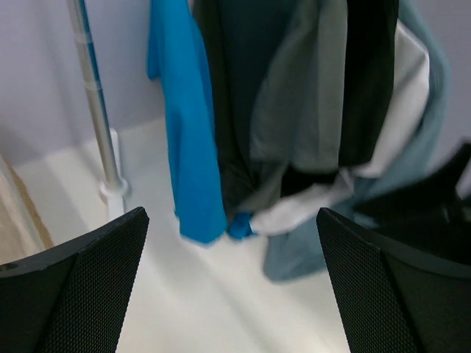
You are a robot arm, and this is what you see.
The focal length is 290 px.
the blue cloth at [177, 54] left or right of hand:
Left
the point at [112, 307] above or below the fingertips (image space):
Below
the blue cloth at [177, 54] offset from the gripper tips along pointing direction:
15.7 centimeters
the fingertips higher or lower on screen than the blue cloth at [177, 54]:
Lower
